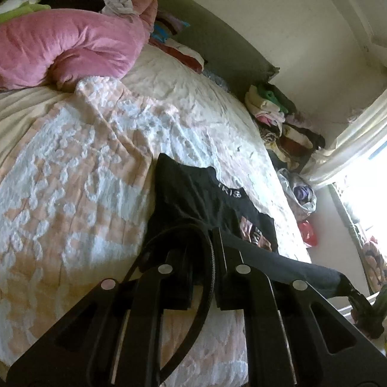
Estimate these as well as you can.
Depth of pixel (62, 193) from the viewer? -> 21.9 cm or so.
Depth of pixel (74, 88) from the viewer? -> 32.7 cm or so.
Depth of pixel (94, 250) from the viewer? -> 20.9 cm or so.
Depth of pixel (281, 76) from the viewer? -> 181.7 cm or so.
